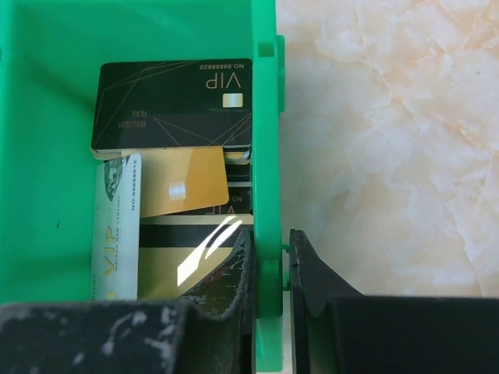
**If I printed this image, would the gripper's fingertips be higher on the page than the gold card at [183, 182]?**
No.

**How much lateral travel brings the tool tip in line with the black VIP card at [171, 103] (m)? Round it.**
0.06 metres to the left.

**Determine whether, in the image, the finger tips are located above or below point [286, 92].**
Below.

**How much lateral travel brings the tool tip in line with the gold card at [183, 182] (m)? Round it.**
0.05 metres to the left.

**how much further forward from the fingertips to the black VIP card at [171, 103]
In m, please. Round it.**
0.07 metres.

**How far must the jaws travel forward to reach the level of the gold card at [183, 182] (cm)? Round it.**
3 centimetres.

